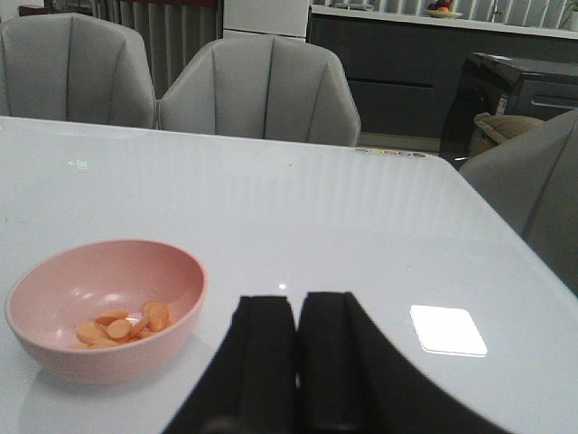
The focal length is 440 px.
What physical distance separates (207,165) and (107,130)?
0.813 ft

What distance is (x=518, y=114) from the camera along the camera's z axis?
1632 mm

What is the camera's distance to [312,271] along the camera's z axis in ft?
1.530

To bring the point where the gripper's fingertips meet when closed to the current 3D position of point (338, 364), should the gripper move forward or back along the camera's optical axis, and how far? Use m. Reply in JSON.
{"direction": "back", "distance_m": 0.034}

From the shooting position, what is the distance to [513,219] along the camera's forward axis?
787 millimetres

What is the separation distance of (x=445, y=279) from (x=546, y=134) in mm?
435

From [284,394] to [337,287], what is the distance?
1.244 ft

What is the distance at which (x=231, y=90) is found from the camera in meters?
1.115

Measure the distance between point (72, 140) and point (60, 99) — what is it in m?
0.439

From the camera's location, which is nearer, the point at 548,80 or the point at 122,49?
the point at 122,49

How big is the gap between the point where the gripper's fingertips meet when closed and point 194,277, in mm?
259

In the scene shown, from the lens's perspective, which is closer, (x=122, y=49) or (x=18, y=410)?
(x=18, y=410)

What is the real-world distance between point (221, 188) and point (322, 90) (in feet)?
1.758

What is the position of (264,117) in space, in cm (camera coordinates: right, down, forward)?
(-5.7, -22.9, 114.9)

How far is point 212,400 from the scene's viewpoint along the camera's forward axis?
7.4cm

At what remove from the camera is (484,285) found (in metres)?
0.475

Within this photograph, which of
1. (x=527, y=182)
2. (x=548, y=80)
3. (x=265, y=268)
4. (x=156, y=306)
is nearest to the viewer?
(x=156, y=306)

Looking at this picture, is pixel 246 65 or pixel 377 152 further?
pixel 246 65

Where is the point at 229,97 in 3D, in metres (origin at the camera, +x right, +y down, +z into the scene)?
(-0.142, -0.274, 1.116)

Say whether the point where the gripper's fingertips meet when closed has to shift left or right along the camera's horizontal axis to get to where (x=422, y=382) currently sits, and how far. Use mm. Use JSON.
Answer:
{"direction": "right", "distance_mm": 20}

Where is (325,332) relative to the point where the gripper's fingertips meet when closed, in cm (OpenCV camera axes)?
(0.5, -0.6, -2.5)

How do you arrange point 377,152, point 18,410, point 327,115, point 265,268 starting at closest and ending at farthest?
point 18,410, point 265,268, point 377,152, point 327,115

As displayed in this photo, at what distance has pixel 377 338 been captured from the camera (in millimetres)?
91

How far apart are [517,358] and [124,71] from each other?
100.5 centimetres

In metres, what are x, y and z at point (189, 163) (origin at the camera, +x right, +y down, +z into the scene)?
(-0.158, -0.071, 0.725)

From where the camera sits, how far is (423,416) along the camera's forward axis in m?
0.068

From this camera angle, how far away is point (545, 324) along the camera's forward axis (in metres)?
0.425
